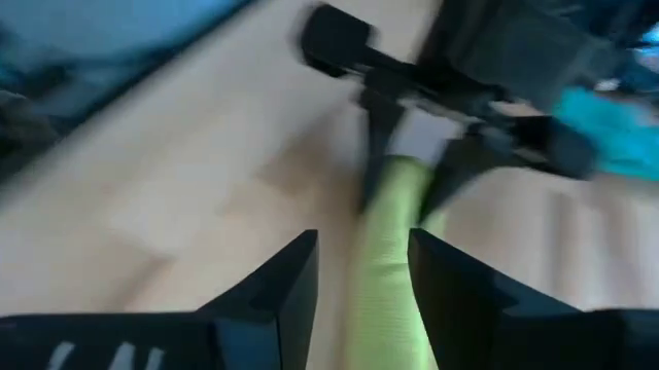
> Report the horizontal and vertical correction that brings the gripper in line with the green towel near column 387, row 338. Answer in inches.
Right: 0.8 in; down: 3.5 in
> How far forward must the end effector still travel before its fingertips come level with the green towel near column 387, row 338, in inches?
1.9 in
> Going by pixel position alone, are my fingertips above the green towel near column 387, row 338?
Yes
